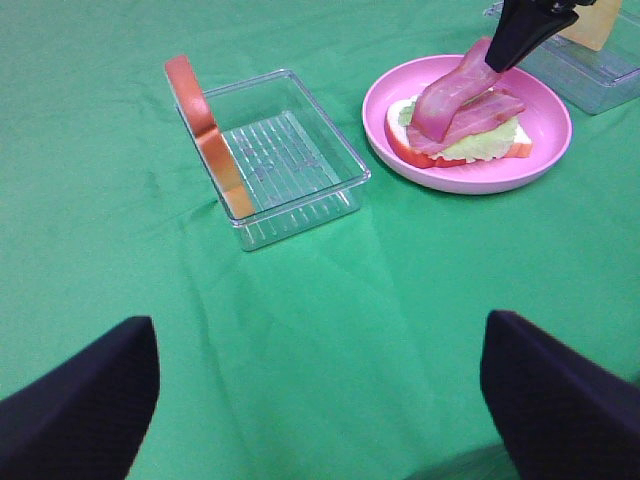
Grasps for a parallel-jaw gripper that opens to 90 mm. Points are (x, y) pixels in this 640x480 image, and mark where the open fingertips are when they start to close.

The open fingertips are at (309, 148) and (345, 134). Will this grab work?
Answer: Yes

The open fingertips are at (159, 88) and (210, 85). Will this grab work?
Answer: Yes

